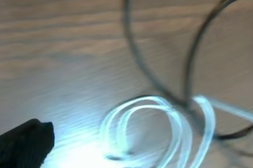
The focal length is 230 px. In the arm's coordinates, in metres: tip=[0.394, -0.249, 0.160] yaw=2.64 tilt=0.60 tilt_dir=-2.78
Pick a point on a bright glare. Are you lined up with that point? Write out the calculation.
Bright glare: pixel (75, 162)
Spot straight below the gripper: (94, 80)
Offset right in the image ≈ -0.019 m
Offset up in the image ≈ -0.086 m
Image right, in the arm's axes = (cos(yaw), sin(yaw)) = (cos(2.64), sin(2.64)) = (-0.877, 0.481)
Image up, in the arm's axes = (-sin(yaw), cos(yaw)) = (-0.481, -0.877)
Move = offset right · image right + offset up · image up = -0.019 · (-0.877, 0.481) + (-0.086) · (-0.481, -0.877) = (0.058, 0.066) m
Target = tip + move = (0.394, -0.249) + (0.058, 0.066) = (0.452, -0.183) m
Length of the move = √(0.058² + 0.066²) = 0.088 m
Lined up (within 0.02 m)? 0.088 ≥ 0.02, so no
